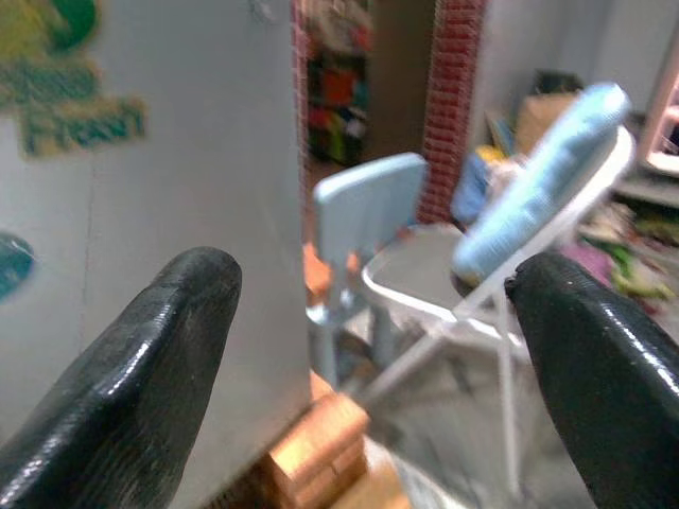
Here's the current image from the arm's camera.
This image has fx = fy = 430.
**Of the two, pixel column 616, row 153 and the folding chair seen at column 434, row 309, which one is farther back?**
the folding chair seen at column 434, row 309

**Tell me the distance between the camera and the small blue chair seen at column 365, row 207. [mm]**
around 926 mm

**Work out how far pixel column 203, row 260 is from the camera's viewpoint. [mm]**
around 91 mm

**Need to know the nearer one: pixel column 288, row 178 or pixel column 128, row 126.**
pixel column 128, row 126

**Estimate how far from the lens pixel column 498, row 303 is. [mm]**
around 764 mm

